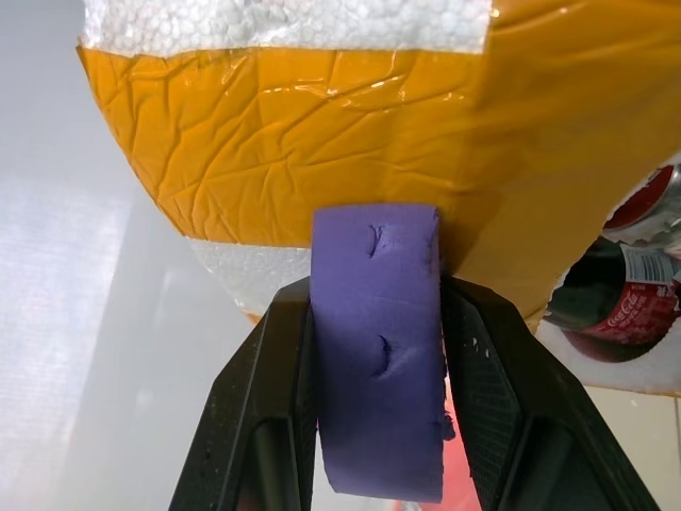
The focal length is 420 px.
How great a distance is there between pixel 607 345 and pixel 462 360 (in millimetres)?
134

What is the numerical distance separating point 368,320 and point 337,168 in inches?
1.18

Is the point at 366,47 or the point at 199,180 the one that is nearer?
the point at 366,47

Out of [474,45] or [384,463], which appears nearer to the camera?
[474,45]

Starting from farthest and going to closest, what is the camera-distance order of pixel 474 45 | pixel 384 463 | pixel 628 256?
pixel 628 256, pixel 384 463, pixel 474 45

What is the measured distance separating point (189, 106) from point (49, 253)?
37.7cm

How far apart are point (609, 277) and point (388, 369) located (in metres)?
0.133

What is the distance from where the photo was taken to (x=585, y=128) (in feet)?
0.221

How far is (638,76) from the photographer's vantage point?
0.197ft

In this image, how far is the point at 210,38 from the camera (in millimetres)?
72

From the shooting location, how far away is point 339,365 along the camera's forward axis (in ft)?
0.272

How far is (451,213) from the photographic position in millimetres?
82

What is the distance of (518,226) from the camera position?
0.086m

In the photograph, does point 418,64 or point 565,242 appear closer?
point 418,64

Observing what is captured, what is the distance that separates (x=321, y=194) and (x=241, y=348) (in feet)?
0.113

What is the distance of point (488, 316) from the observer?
0.253 ft

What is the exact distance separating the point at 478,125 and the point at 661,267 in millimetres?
146

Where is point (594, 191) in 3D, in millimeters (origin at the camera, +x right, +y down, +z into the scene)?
(48, -12, 78)

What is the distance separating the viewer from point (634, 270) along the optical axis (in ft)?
0.547

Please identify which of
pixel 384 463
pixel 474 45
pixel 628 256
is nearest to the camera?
pixel 474 45

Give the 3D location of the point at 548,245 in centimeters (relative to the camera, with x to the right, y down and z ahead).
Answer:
(4.6, -0.3, 9.2)

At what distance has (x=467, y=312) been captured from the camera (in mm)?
83

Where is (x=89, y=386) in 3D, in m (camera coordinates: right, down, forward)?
(-0.225, 0.117, 0.373)
